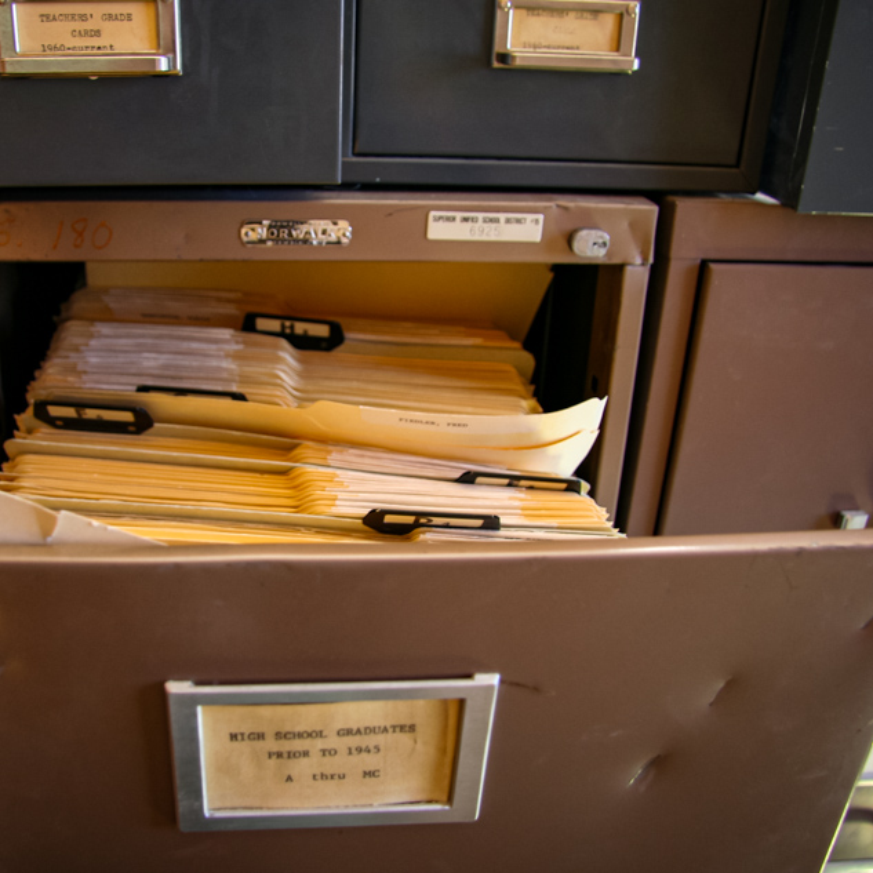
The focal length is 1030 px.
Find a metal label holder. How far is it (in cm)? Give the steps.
Pixel: (331, 693)
Endpoints: (174, 756), (488, 742)
Apparent size = √((488 − 174)² + (756 − 742)²) = 314 px
Real size ≈ 9.6 cm
Distance from the camera = focal length × real size / apparent size = 1030 × 9.6 / 314 = 31.5 cm
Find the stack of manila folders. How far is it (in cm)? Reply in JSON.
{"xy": [275, 432], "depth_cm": 43.2}
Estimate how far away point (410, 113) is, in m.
0.377
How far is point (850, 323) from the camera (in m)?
0.410
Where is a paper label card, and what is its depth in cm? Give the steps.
Pixel: (330, 755)
Endpoints: (203, 760), (457, 746)
Apparent size = √((457 − 203)² + (760 − 746)²) = 254 px
Real size ≈ 7.9 cm
Distance from the camera = focal length × real size / apparent size = 1030 × 7.9 / 254 = 32.0 cm
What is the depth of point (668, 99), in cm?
38.0
